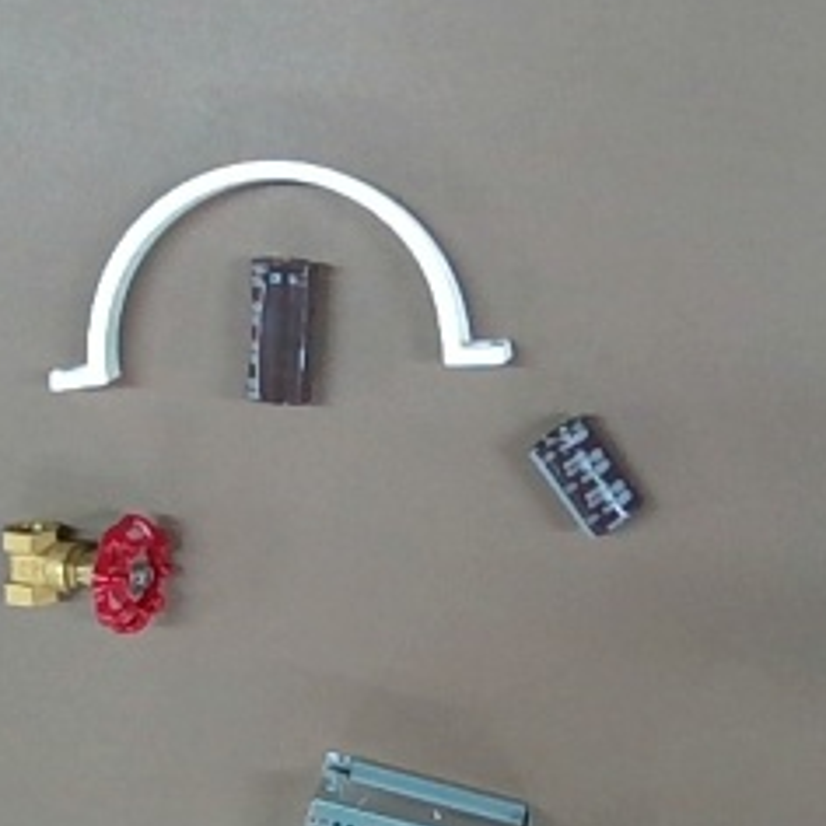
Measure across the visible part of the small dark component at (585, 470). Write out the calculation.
Real span ≈ 5.1 cm
Opposite edges: (554, 429), (626, 524)
Span in pixels = √((626 - 554)² + (524 - 429)²) = 119 px
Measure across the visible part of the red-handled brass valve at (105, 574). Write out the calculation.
Real span ≈ 7.3 cm
Opposite edges: (8, 574), (169, 574)
Span in pixels = 169 - 8 = 161 px
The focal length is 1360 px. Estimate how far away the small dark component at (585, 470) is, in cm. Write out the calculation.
Depth = focal length × real span / span in pixels = 1360 × 5.1 / 119 = 58.3 cm
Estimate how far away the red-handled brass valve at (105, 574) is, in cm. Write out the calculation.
Depth = focal length × real span / span in pixels = 1360 × 7.3 / 161 = 61.7 cm
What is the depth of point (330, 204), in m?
0.59
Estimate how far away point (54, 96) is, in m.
0.59
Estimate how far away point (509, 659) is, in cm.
62.0
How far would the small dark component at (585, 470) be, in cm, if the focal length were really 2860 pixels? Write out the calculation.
Depth = focal length × real span / span in pixels = 2860 × 5.1 / 119 = 122.6 cm
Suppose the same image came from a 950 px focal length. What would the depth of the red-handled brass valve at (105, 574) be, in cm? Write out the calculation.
Depth = focal length × real span / span in pixels = 950 × 7.3 / 161 = 43.1 cm
